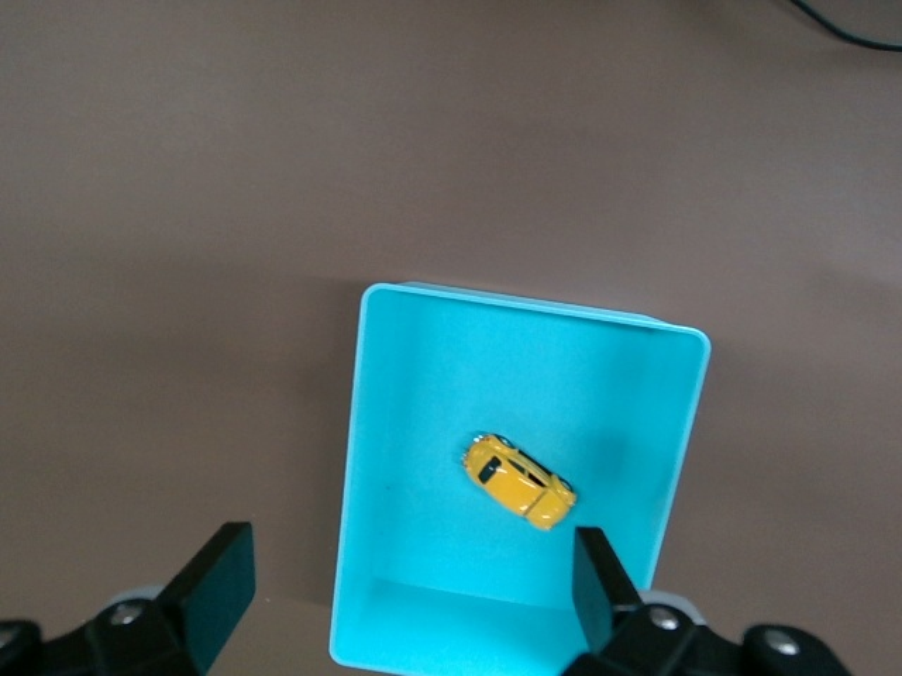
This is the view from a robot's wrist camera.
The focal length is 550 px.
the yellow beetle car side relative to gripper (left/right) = right
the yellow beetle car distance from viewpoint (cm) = 47
